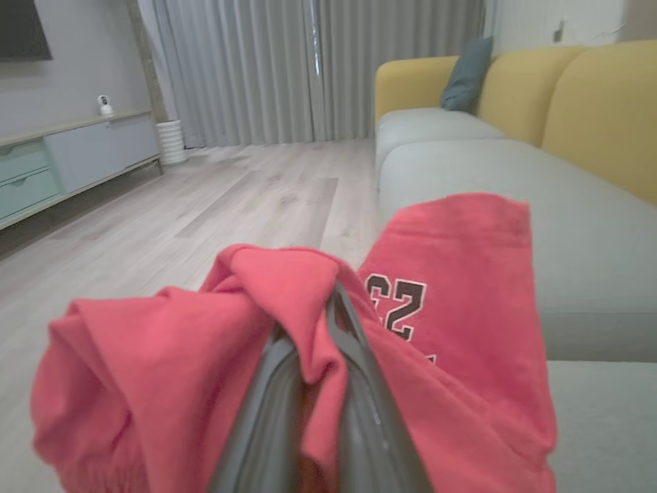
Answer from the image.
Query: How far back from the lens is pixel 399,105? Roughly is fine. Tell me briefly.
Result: The camera is separated from pixel 399,105 by 249 cm.
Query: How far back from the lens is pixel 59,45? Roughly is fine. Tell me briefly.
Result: The camera is separated from pixel 59,45 by 211 cm.
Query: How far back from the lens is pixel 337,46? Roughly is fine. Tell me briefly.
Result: The camera is separated from pixel 337,46 by 319 cm.
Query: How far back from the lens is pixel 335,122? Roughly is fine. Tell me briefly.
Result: The camera is separated from pixel 335,122 by 348 cm.
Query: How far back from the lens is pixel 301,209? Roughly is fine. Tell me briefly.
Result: The camera is separated from pixel 301,209 by 179 cm.
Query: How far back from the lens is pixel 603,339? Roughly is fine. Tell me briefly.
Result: The camera is separated from pixel 603,339 by 44 cm.
